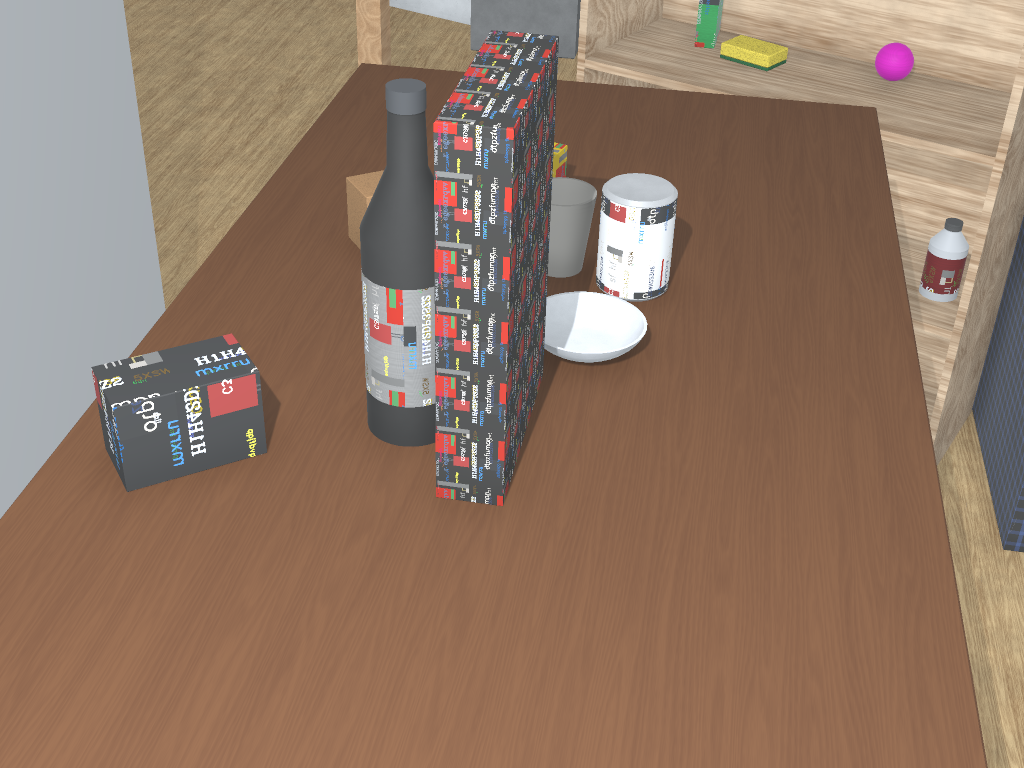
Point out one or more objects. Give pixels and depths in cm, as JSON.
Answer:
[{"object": "bowl", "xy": [591, 326], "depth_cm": 126.0}]

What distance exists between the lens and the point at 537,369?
3.761ft

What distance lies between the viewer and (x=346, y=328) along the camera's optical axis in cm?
125.3

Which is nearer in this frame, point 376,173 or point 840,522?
point 840,522

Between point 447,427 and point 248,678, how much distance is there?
0.797 ft

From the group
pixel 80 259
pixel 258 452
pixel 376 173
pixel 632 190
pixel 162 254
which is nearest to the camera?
pixel 258 452

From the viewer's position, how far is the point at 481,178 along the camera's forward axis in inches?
34.69

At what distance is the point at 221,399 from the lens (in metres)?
1.033

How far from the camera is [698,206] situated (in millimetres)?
1501

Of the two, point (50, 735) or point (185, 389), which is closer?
point (50, 735)

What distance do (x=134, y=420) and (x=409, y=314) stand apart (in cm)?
22.6

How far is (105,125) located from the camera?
1.883 m

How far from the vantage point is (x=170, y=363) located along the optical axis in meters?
1.043

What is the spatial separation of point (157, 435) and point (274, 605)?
183 mm

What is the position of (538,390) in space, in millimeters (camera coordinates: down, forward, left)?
(6, 1172, -24)

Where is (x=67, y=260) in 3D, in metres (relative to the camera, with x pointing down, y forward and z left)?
(-0.172, 1.816, 0.618)

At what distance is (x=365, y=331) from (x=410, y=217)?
118 millimetres

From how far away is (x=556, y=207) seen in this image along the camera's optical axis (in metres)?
1.296
